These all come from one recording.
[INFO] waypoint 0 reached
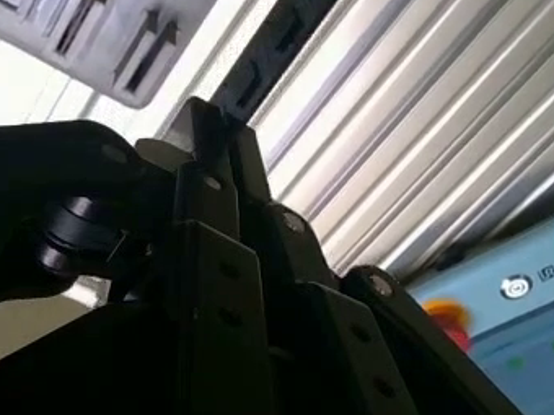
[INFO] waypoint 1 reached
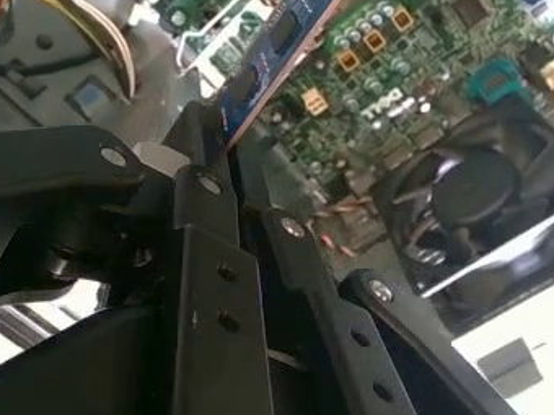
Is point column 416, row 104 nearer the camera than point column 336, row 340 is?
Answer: no
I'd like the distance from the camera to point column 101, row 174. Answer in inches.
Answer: 3.9 inches
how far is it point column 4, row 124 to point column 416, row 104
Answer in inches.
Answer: 9.8 inches
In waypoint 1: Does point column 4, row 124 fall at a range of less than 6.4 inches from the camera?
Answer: no
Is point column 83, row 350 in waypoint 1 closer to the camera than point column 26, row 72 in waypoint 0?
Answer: yes
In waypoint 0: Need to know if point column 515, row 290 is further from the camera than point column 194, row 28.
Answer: yes
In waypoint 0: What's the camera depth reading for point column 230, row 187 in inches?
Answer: 4.6 inches
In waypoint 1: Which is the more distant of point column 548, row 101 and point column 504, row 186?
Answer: point column 548, row 101
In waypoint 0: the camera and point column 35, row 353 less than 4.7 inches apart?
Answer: yes
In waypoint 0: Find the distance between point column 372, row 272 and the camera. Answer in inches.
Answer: 4.9 inches
